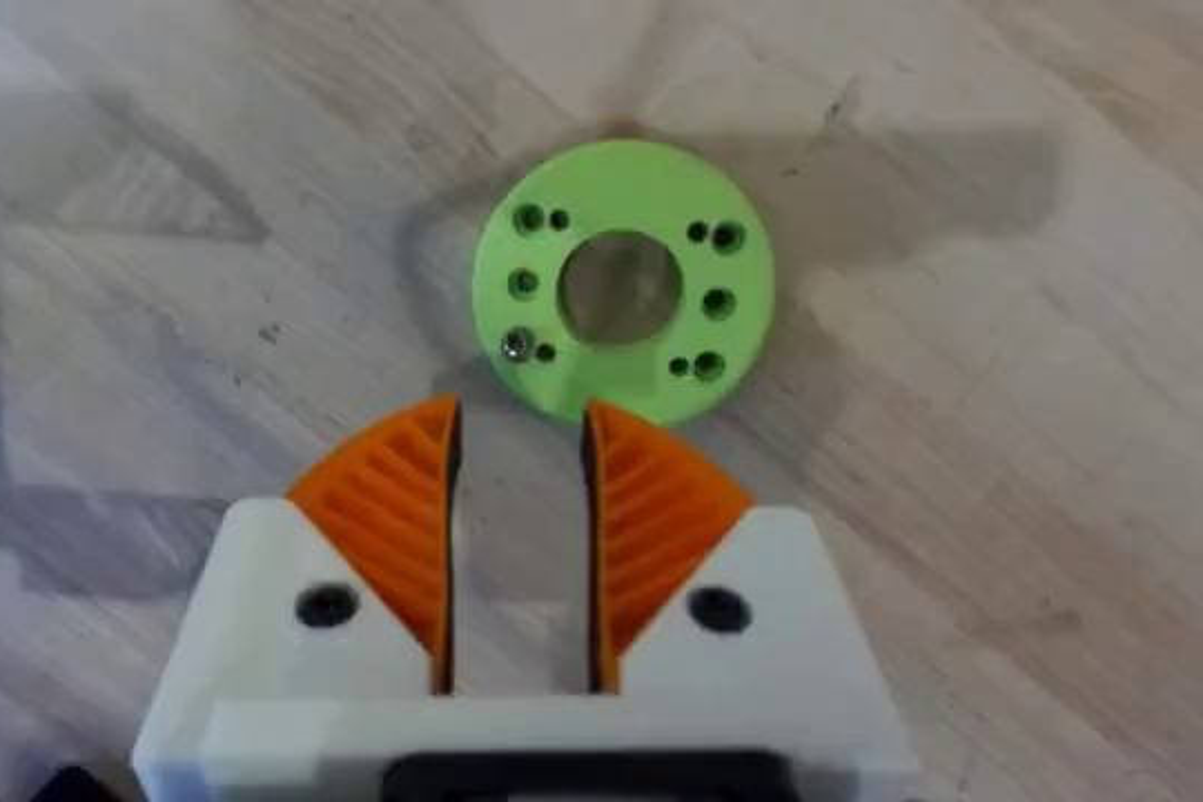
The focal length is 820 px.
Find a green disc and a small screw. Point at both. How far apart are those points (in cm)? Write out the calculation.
Green disc: at (624, 281), depth ~ 25.5 cm
Small screw: at (513, 346), depth ~ 25.4 cm
Offset across the image ~ 4.0 cm
Depth offset = 25.5 - 25.4 = 0.1 cm
Total distance = sqrt(offset across the image**2 + depth offset**2) = sqrt(4.0**2 + 0.1**2) = 4.0 cm
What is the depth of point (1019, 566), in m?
0.264
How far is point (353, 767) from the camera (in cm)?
11.2
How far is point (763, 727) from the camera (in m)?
0.118
